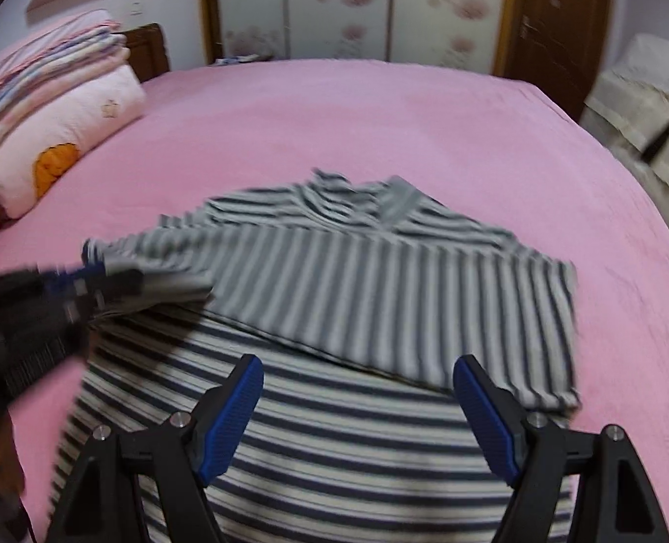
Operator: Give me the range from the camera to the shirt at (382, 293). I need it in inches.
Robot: 10.2 inches.
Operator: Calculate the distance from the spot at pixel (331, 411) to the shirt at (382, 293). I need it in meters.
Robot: 0.110 meters.
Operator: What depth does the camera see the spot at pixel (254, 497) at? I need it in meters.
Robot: 0.154 meters.
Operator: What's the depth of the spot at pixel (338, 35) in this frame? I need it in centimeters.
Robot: 157.0 centimeters.
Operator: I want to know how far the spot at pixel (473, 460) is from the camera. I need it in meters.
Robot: 0.163 meters.
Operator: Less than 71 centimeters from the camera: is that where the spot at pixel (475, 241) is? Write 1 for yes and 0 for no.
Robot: 1
